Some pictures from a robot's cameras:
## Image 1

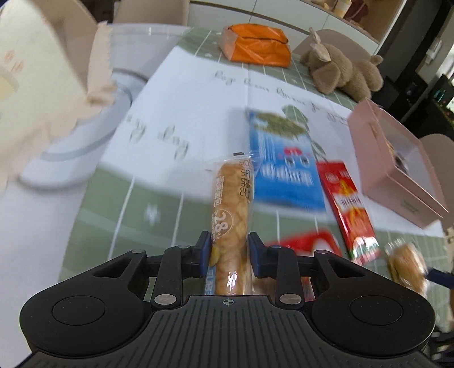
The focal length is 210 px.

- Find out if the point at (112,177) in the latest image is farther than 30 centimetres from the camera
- No
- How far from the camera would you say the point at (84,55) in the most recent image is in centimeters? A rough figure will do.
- 28 centimetres
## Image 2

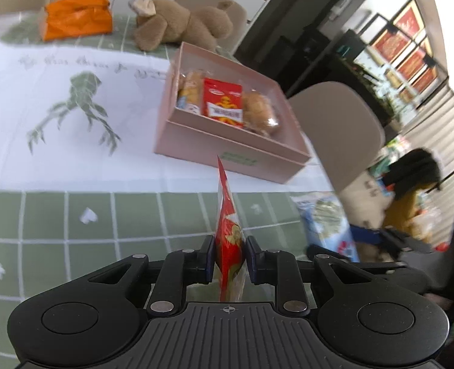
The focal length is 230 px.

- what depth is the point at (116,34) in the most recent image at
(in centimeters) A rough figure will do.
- 36 centimetres
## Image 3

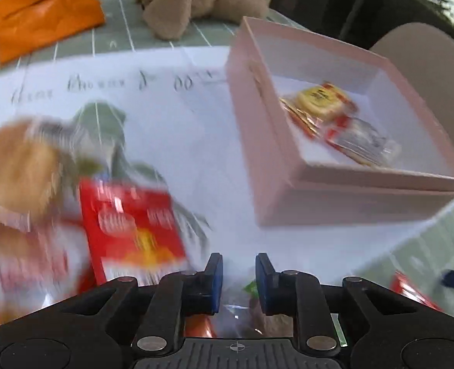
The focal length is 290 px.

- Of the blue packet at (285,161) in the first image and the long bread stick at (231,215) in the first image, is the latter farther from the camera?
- No
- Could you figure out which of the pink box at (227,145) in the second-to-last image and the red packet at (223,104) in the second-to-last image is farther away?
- The red packet
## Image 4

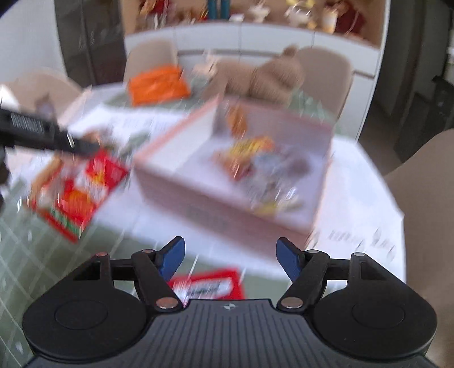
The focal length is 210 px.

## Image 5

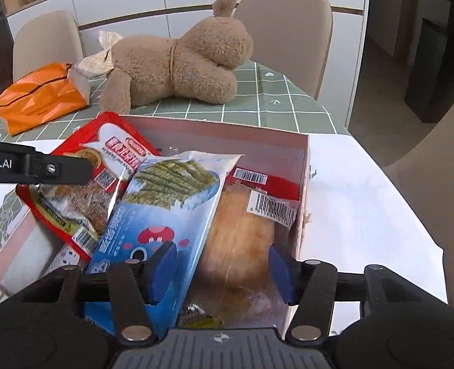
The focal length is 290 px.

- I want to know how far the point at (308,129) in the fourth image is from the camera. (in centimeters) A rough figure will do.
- 29 centimetres
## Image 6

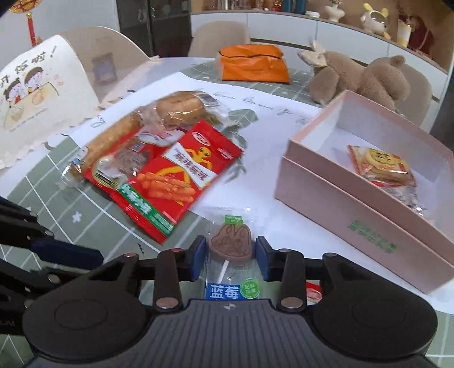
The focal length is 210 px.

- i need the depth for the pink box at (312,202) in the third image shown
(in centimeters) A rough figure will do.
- 17 centimetres
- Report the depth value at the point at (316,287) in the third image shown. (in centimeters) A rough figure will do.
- 9 centimetres
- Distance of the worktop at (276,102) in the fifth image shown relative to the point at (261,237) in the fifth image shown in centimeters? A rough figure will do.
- 27 centimetres
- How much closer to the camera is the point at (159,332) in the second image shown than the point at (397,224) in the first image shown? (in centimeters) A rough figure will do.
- 21 centimetres
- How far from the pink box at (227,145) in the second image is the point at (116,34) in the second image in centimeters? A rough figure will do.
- 38 centimetres
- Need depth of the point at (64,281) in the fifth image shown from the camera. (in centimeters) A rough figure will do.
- 8 centimetres
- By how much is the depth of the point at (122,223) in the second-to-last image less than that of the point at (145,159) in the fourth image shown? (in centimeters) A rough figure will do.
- 5 centimetres
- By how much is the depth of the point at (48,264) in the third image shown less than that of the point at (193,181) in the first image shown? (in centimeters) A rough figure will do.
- 9 centimetres
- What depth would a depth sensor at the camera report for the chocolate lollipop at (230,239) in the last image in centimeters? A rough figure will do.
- 13 centimetres
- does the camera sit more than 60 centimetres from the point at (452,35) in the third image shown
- Yes
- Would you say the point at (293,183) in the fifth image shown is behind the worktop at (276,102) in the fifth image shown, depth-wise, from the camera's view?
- No
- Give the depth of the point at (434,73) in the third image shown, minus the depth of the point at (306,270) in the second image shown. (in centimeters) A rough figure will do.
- 49 centimetres
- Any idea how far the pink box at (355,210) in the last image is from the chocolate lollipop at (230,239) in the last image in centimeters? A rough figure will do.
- 10 centimetres
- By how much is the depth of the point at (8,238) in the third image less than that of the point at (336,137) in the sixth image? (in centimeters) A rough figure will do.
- 16 centimetres
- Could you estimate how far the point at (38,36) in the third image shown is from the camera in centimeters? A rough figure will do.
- 25 centimetres
